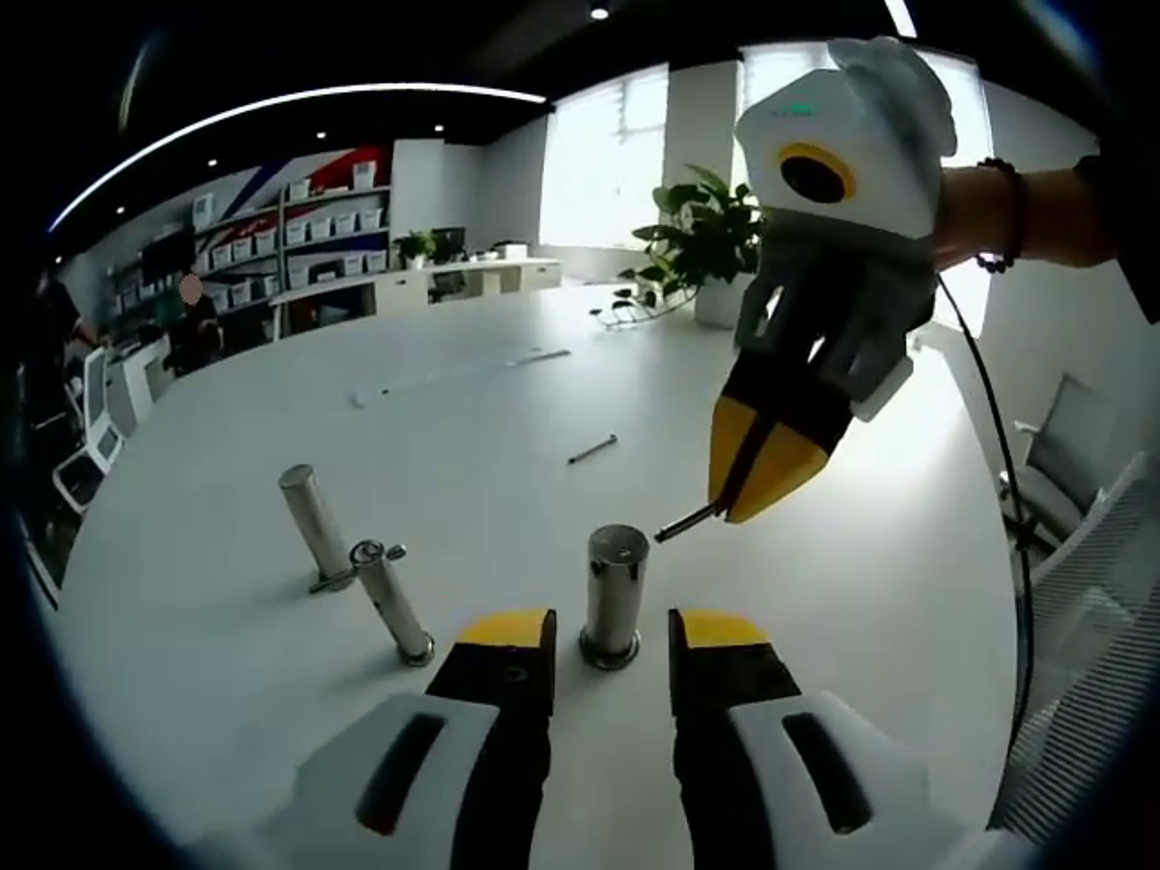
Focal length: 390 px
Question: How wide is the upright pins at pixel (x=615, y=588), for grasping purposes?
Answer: I'd estimate 1.8 centimetres.

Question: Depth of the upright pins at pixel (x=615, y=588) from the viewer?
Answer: About 11.8 centimetres.

